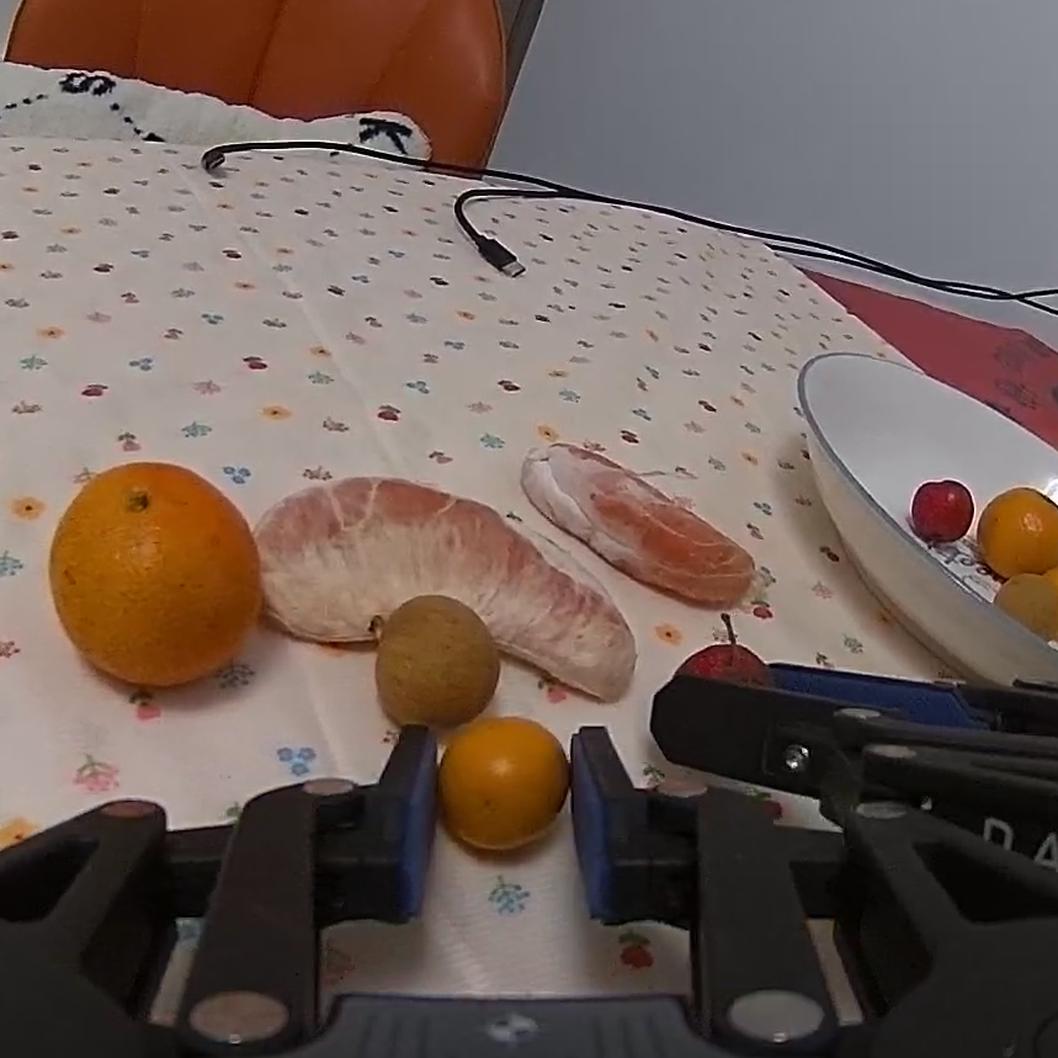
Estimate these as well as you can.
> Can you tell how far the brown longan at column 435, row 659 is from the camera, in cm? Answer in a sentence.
The distance between the lens and the brown longan at column 435, row 659 is 17.2 cm.
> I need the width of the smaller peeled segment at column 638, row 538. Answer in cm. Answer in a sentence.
The width of the smaller peeled segment at column 638, row 538 is 2.4 cm.
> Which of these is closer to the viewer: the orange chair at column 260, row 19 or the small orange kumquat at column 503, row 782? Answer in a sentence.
Between the orange chair at column 260, row 19 and the small orange kumquat at column 503, row 782, the one closer to the camera is the small orange kumquat.
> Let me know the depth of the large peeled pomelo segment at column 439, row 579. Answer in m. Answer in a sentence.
The distance between the lens and the large peeled pomelo segment at column 439, row 579 is 0.197 m.
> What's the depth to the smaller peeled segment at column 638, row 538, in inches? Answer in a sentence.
The depth of the smaller peeled segment at column 638, row 538 is 9.4 in.
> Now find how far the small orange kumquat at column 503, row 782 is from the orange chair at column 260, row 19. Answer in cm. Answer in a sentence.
Between the orange chair at column 260, row 19 and the small orange kumquat at column 503, row 782, the distance is 85.4 cm.
